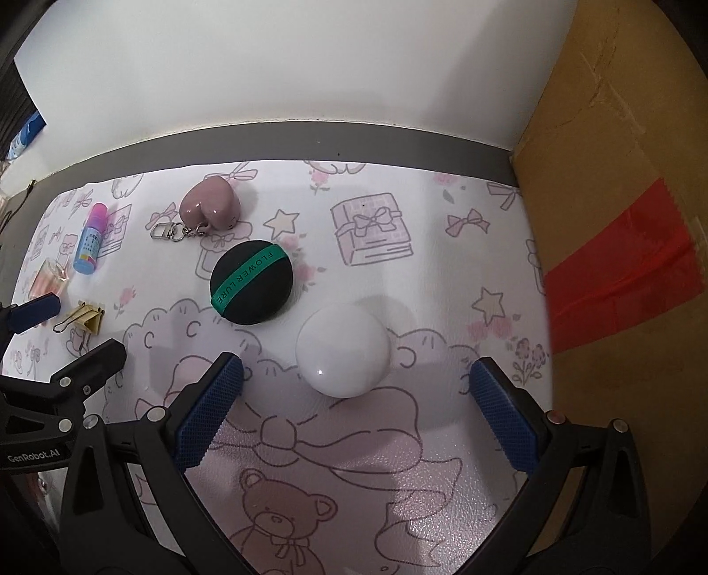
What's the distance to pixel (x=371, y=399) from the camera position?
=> 4.5 inches
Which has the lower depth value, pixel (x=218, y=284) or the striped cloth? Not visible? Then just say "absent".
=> absent
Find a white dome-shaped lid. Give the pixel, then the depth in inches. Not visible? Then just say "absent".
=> (x=343, y=352), 3.8 inches
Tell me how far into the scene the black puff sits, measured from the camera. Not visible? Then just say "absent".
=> 4.7 inches
